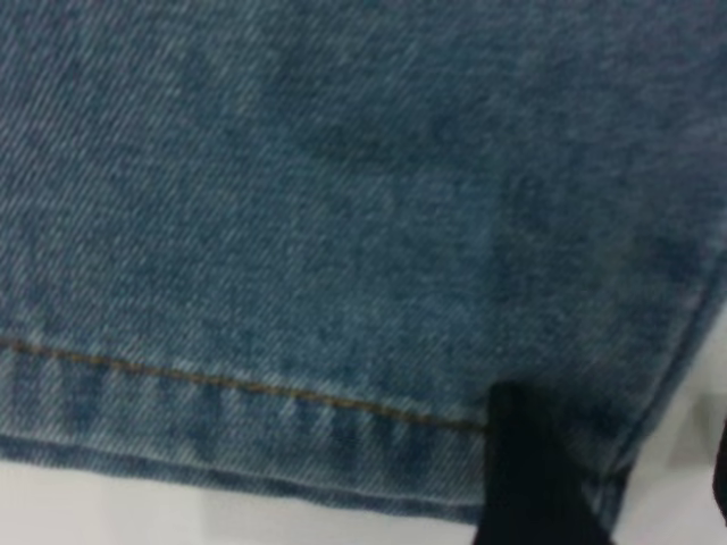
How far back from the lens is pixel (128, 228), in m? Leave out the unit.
0.117
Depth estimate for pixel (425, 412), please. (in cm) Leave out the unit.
12.6
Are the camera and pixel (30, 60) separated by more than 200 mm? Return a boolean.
false
